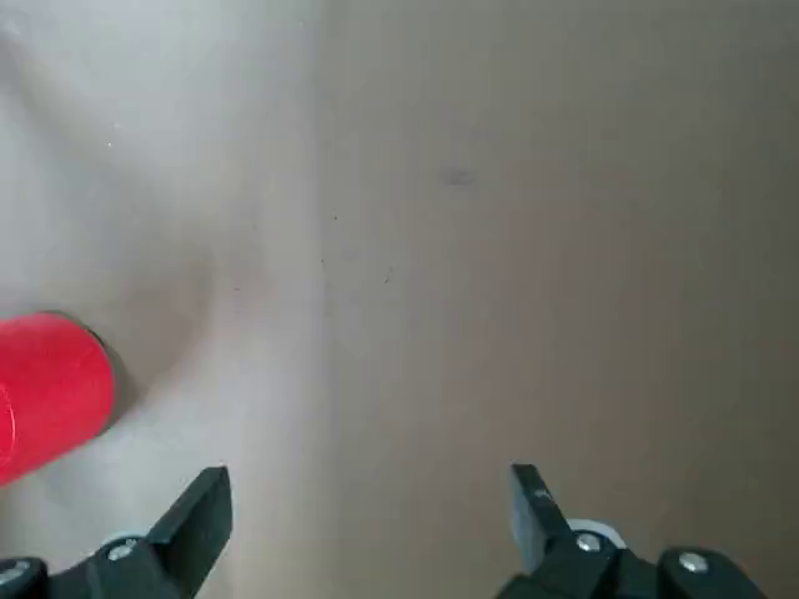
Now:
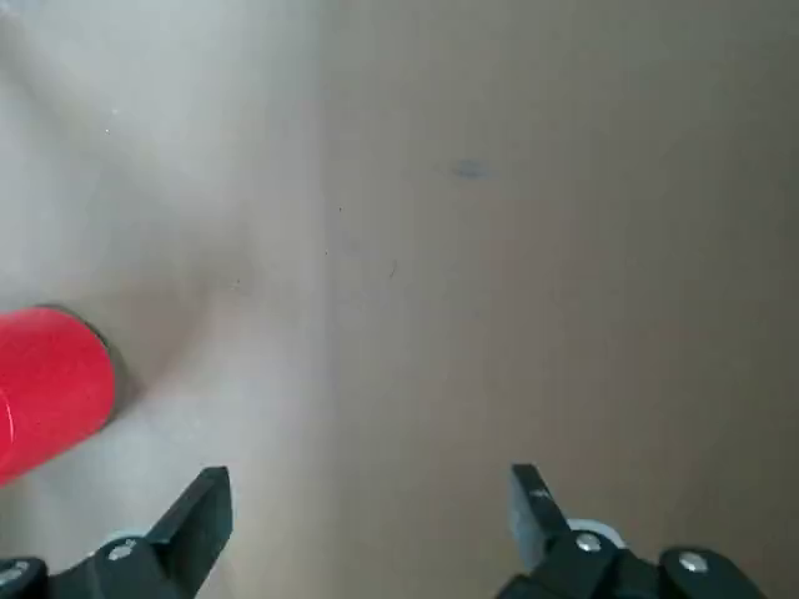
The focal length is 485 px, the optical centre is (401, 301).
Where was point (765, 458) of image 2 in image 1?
[753, 455]
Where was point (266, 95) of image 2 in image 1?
[261, 104]
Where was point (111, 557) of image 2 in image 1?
on the gripper
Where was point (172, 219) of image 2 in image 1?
[171, 224]
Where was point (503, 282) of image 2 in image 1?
[494, 284]
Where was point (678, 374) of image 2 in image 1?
[666, 373]
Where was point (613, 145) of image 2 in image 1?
[599, 149]
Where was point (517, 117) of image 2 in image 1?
[505, 124]
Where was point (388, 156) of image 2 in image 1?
[380, 162]
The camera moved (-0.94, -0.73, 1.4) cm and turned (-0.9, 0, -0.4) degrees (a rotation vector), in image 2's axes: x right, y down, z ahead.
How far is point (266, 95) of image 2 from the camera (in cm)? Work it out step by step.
Same point in image 1: (261, 104)
Lens distortion: small
With the camera's turn undone = (261, 104) rotated by (0.9, 0, 0.4) degrees = (261, 94)
Shift in x = 261 - 266 = -5 px, too small to triangulate
Depth ≈ 57.6 cm
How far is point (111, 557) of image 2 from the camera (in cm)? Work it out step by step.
Same point in image 1: it moves with the camera, so can't triangulate
Depth ≈ 9.4 cm
